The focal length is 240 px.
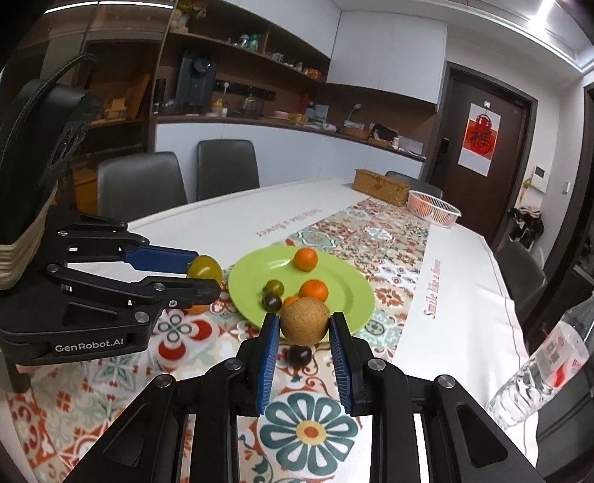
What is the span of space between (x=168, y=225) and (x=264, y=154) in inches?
44.45

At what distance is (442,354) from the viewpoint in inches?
10.88

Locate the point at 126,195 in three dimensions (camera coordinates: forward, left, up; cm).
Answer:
(72.6, 65.1, 18.4)

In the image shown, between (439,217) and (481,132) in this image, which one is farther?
(481,132)

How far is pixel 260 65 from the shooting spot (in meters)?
1.513

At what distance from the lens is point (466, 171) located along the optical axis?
71.96 inches

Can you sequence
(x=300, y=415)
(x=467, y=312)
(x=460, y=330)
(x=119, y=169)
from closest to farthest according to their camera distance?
(x=300, y=415) < (x=460, y=330) < (x=467, y=312) < (x=119, y=169)

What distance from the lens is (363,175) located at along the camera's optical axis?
41.72 inches

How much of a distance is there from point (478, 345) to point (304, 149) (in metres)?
1.817

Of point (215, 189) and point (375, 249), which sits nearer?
point (375, 249)

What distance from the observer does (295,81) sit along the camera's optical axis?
1.981m

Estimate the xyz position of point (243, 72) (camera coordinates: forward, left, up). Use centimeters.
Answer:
(148.2, 42.5, 132.8)

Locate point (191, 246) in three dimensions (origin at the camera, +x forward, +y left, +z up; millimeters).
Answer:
(435, 206, -8)

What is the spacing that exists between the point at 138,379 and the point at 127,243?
162 mm

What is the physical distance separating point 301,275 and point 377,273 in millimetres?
163

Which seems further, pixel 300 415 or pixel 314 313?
pixel 300 415

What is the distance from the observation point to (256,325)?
0.265 meters

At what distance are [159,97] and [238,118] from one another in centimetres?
48.7

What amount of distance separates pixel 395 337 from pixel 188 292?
294 mm

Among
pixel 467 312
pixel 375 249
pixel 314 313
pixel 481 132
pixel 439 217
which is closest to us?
pixel 314 313

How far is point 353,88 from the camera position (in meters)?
1.839

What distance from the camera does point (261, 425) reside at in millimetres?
173

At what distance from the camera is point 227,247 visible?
0.452 m
